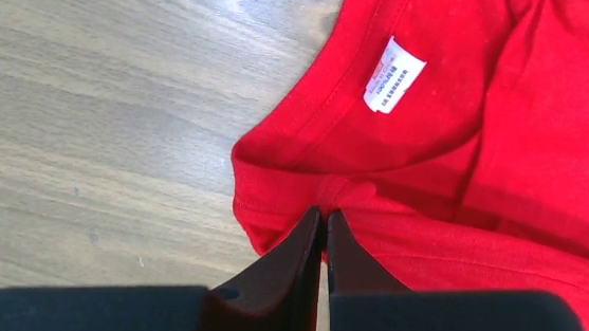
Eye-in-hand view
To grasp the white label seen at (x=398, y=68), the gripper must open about 1.5 centimetres.
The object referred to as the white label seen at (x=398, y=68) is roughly 2.7 centimetres long.
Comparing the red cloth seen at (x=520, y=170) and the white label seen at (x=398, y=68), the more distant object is the red cloth.
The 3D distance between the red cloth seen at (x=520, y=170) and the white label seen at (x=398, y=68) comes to 8.4 centimetres.
